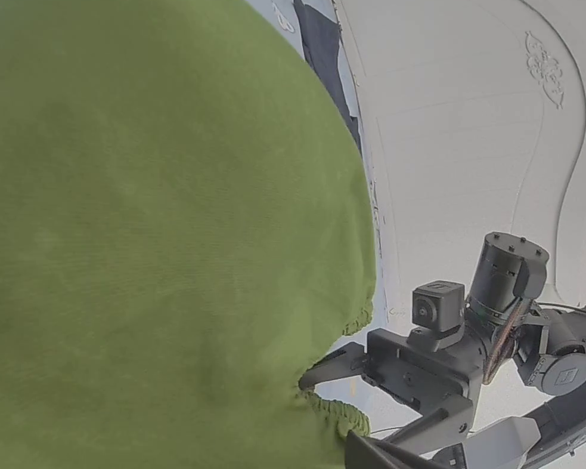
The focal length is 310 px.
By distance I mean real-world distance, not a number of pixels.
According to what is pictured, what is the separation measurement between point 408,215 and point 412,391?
681mm

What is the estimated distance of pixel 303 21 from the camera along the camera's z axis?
42.6 centimetres

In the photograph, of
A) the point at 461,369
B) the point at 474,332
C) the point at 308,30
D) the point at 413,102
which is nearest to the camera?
the point at 461,369

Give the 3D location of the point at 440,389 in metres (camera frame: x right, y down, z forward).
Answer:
(0.105, 0.099, 0.192)

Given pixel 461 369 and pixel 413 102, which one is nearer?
pixel 461 369

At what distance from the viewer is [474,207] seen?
2.558 feet

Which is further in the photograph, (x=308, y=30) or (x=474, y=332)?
(x=308, y=30)

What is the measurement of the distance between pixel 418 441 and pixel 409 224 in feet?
2.43

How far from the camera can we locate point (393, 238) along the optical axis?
849 mm

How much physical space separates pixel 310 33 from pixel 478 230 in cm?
61.0

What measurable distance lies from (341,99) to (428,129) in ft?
1.34

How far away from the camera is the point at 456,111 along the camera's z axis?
80.9cm

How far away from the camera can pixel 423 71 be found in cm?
84.7

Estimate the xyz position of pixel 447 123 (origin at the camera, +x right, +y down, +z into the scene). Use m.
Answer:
(0.419, -0.299, 0.818)

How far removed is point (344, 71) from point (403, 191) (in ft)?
1.13

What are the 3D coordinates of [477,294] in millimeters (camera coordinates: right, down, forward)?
(159, 44, 253)

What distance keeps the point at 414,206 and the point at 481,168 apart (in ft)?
0.67

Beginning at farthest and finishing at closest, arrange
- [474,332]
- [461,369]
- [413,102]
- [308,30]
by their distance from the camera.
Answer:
[413,102] > [308,30] > [474,332] > [461,369]

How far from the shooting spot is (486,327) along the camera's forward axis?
0.24 meters

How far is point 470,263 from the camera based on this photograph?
30.37 inches

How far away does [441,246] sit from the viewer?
80.2 cm

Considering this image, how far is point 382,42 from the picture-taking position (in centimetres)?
89.8
